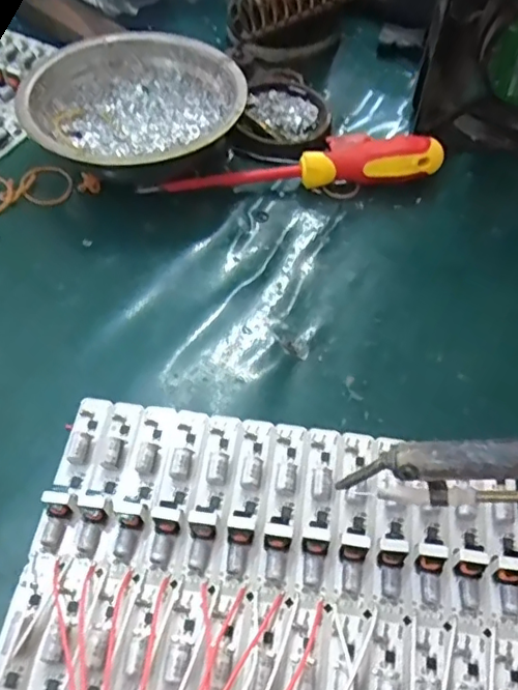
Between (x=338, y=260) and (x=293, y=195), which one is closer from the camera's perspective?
(x=338, y=260)

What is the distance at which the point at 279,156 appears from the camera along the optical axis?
0.38 m

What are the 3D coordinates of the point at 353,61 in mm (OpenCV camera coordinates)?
(68, -203, 441)

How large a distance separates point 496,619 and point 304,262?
7.66 inches

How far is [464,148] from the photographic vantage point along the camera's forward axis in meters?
0.39

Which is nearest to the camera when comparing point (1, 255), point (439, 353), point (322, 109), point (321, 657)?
point (321, 657)

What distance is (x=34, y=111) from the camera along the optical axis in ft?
1.16

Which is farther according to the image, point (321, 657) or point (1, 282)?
point (1, 282)

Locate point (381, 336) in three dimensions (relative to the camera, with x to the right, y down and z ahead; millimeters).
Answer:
(61, -4, 303)

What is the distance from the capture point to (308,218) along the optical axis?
352 mm

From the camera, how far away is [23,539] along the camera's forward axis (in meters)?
0.24

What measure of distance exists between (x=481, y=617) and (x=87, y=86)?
0.37 m

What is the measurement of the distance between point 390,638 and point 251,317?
0.526 feet

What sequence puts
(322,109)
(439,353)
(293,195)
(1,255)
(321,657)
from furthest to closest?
(322,109)
(293,195)
(1,255)
(439,353)
(321,657)

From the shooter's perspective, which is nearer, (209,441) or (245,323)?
(209,441)

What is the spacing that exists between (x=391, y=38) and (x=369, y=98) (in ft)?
0.28

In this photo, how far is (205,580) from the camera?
234 millimetres

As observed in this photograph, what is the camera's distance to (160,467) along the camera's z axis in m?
0.26

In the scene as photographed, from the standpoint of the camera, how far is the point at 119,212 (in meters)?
0.35

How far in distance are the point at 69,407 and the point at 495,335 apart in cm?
21.0

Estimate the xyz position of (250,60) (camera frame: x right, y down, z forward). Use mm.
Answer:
(-6, -193, 416)

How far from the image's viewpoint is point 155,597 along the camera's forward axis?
0.23 metres

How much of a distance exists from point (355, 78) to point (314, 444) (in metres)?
0.28
